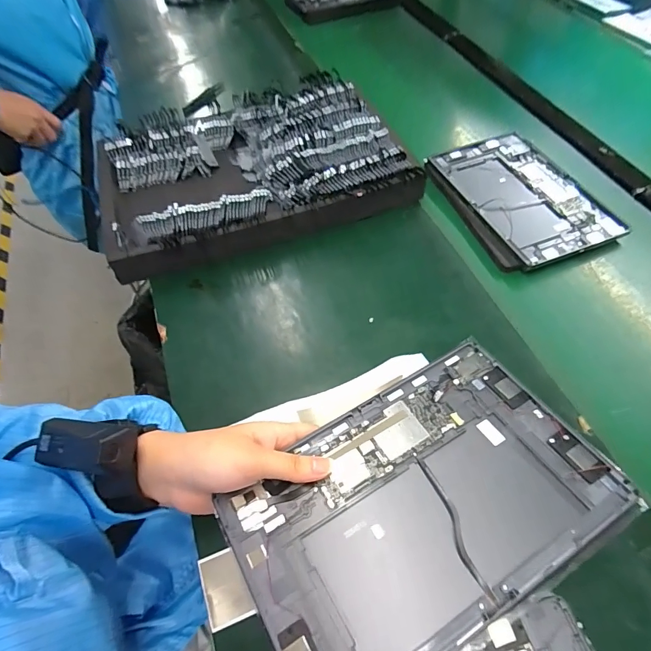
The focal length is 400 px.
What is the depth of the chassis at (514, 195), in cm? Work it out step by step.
Edge pixels: (426, 161), (627, 233)
Physical size ≈ 30.9 cm
Apparent size = √((627 − 426)² + (233 − 161)²) = 214 px
Distance from the camera = focal length × physical size ÷ apparent size = 400 × 30.9 ÷ 214 = 57.8 cm
